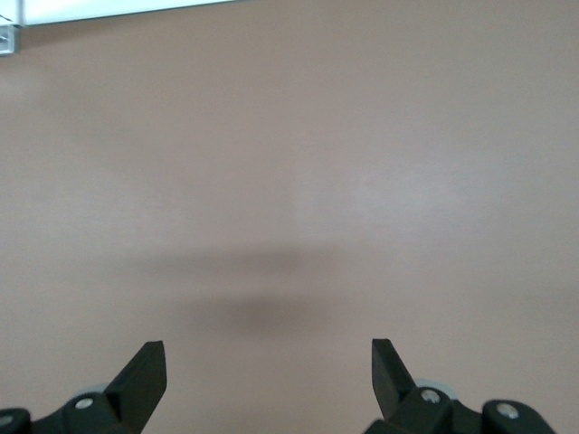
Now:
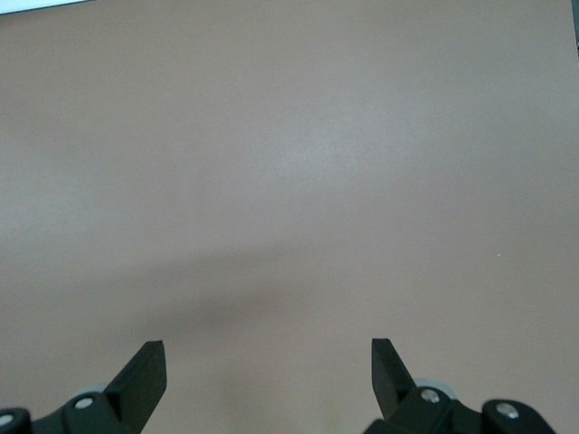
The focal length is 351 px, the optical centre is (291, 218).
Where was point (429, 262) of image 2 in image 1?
out of view
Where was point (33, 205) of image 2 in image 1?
[100, 254]
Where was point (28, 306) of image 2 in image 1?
[69, 385]
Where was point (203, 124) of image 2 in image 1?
[345, 178]
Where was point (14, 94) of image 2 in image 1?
[107, 109]
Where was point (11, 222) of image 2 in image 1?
[70, 271]
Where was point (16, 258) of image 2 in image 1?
[67, 318]
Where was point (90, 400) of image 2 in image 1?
on the gripper
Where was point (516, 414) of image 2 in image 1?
on the gripper
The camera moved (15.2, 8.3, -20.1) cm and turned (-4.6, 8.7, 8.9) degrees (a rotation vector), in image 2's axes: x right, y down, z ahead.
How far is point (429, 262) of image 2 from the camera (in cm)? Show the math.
Same point in image 1: out of view, so can't triangulate
Depth by eye ≈ 66.1 cm
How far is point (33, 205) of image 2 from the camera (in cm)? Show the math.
Same point in image 1: (100, 254)
Lens distortion: small
Corrected for the turn = (100, 254) rotated by (4.6, -8.7, -8.9) degrees = (33, 264)
Shift in y = 264 - 205 = 59 px
Pixels from centre = 264 - 218 = 46 px
Depth = (focal length × move down - pixels from centre × move ahead) / shift = (351 × 8.3 - 46 × (-20.1)) / 59 = (2913.3 - (-924.6)) / 59 = 3837.9 / 59 = 65.0 cm
